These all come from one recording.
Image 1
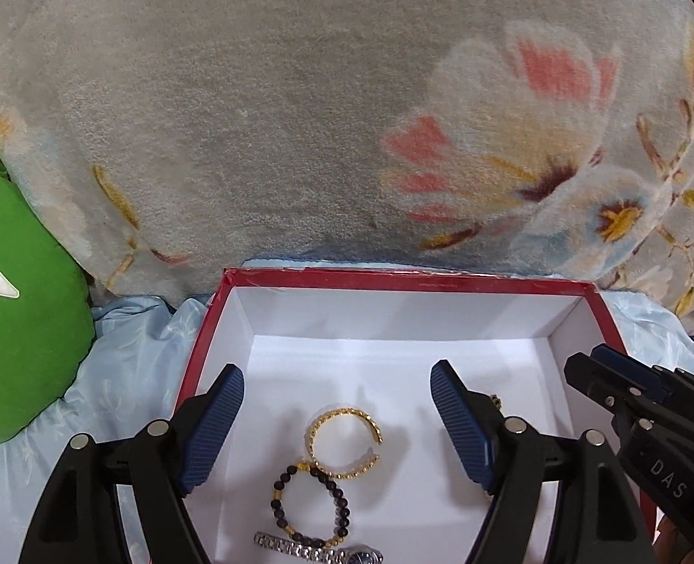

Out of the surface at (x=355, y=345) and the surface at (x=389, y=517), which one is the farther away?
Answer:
The surface at (x=355, y=345)
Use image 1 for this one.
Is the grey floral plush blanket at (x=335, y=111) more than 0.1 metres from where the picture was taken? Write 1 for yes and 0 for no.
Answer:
1
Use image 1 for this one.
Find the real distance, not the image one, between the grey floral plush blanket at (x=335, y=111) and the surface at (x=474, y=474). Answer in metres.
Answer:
About 0.194 metres
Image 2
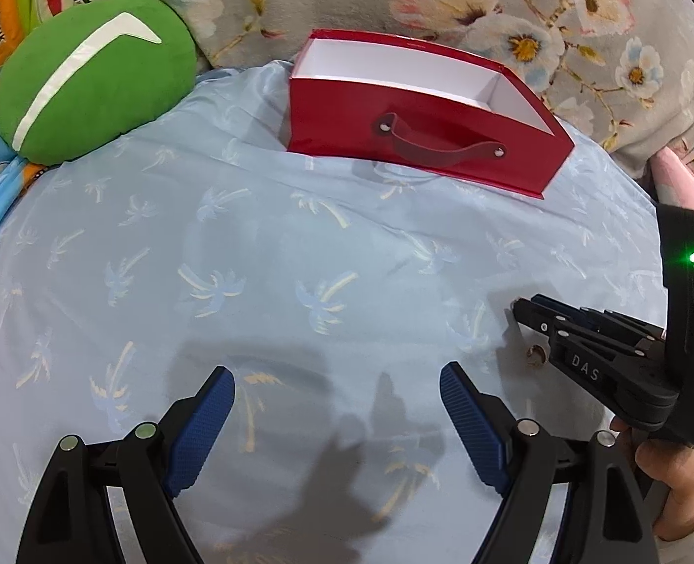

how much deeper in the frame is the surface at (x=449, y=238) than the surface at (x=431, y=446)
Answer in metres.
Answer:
About 0.103 metres
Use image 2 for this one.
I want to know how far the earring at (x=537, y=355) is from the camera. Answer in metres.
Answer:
About 0.194 metres
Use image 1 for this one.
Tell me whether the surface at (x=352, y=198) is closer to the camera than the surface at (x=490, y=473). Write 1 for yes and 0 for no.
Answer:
0
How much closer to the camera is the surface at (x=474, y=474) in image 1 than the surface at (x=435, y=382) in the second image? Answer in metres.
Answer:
0.107 metres
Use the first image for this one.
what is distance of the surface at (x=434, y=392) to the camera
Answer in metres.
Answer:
About 0.113 metres
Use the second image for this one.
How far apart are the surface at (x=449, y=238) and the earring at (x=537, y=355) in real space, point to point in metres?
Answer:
About 0.124 metres
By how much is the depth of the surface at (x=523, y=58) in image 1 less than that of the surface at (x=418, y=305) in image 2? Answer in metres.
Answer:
0.085 metres
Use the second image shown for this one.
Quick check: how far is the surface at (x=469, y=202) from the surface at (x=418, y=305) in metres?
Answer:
About 0.150 metres
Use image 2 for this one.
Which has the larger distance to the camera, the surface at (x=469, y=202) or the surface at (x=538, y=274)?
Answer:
The surface at (x=469, y=202)
